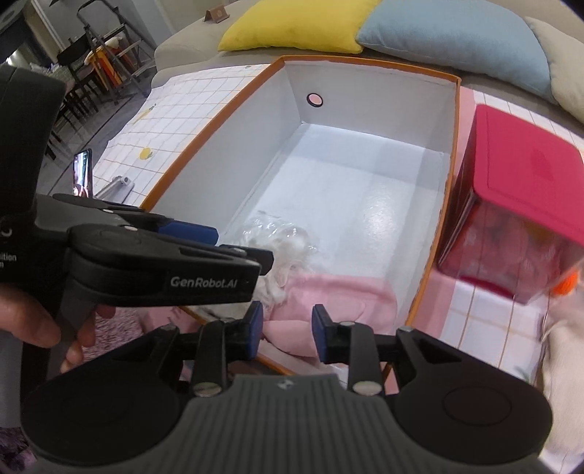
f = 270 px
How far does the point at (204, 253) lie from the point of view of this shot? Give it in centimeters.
It's roughly 11 cm from the lens.
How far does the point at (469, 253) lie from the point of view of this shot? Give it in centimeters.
It's roughly 19 cm from the lens.
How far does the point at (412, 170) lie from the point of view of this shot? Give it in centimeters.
It's roughly 29 cm from the lens.
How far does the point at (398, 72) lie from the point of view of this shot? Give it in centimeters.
It's roughly 22 cm from the lens.
